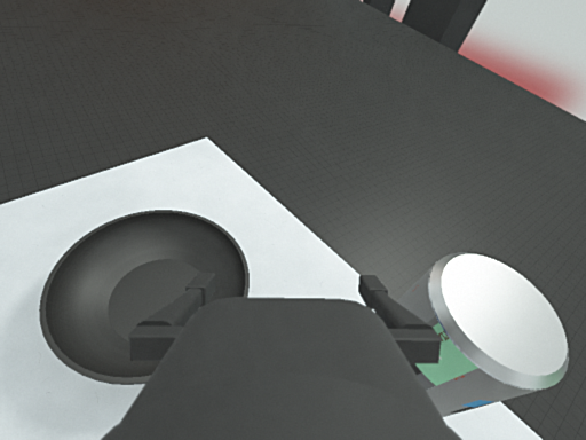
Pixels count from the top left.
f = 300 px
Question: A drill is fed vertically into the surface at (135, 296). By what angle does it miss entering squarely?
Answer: approximately 0 deg

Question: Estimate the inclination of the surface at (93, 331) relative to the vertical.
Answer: approximately 59 deg

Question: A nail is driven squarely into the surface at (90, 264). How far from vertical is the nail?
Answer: approximately 45 deg

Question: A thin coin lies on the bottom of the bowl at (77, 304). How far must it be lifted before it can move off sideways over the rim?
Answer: approximately 2.9 cm

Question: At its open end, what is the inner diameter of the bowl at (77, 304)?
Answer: approximately 12.3 cm

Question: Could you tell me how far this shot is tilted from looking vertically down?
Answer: approximately 43 deg

